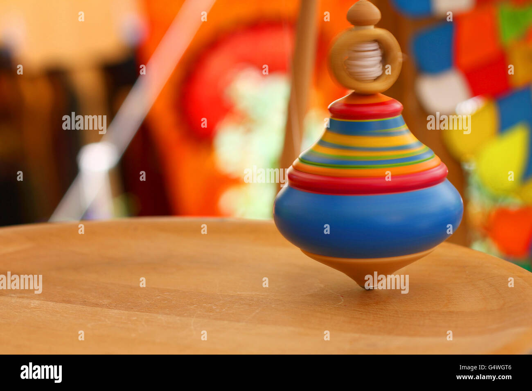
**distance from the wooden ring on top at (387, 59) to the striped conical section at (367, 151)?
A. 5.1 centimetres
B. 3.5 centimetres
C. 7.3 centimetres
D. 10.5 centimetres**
B.

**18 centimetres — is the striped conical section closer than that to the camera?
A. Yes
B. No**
B.

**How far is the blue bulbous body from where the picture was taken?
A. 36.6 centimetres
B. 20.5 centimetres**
A.

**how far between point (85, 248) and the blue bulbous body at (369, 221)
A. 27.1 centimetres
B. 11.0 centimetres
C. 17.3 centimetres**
C.

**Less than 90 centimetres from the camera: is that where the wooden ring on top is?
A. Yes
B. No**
A.

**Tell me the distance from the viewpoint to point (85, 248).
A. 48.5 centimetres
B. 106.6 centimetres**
A.

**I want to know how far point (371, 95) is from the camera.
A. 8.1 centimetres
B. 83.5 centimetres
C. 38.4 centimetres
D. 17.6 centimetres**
C.

